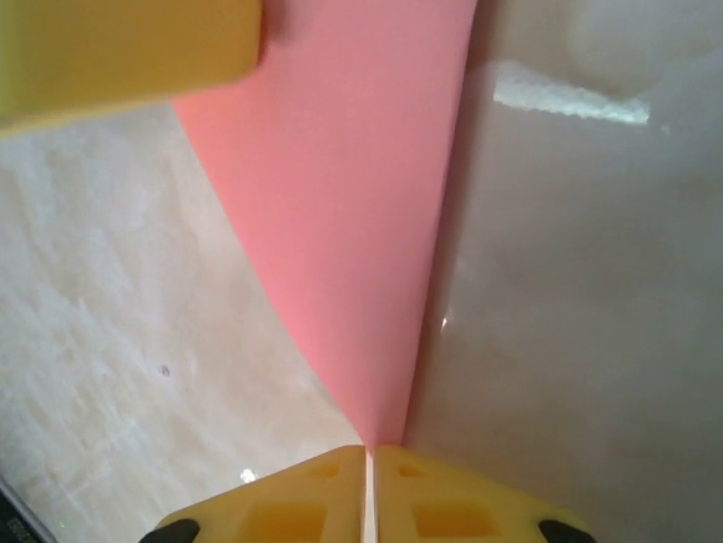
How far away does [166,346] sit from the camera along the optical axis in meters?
0.14

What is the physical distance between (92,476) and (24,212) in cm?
11.5

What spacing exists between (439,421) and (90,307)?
0.418 ft

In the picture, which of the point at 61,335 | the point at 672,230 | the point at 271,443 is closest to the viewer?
the point at 672,230

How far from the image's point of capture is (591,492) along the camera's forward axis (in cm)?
7.6

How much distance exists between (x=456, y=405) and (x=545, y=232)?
35 mm

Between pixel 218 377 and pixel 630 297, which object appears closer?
pixel 630 297

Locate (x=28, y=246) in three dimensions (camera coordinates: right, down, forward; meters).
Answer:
(-0.120, -0.009, 0.177)

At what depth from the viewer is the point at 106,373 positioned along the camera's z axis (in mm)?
169

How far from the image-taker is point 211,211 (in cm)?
11.1

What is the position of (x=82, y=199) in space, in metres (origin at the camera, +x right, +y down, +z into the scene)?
(-0.081, -0.021, 0.143)

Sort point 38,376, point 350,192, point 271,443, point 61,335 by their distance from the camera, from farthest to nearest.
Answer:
point 38,376 → point 61,335 → point 271,443 → point 350,192

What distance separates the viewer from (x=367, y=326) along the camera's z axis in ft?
0.30

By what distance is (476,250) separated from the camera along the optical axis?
76 mm

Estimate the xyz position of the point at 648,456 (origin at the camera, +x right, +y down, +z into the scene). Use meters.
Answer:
(0.041, 0.027, 0.069)

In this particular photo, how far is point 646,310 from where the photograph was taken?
0.06m

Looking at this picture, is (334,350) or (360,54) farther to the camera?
(334,350)

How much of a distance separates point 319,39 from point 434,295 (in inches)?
1.76

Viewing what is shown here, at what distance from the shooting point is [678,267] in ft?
0.20

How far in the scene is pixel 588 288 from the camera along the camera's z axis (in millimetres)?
67

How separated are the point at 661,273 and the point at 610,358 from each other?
0.046 feet

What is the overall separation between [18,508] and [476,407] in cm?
33.9
